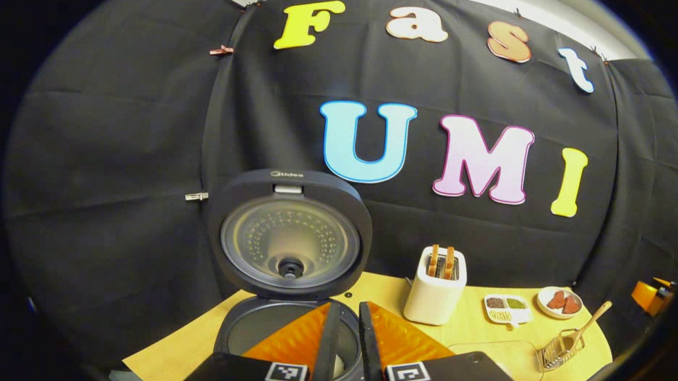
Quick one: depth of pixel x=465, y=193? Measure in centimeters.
69.3

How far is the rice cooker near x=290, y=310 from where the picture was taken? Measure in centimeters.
35.3

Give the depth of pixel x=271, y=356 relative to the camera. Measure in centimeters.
7.6

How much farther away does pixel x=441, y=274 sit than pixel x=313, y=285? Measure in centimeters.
13.3

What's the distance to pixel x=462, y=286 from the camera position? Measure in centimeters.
42.5

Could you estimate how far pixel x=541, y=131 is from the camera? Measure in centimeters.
54.7

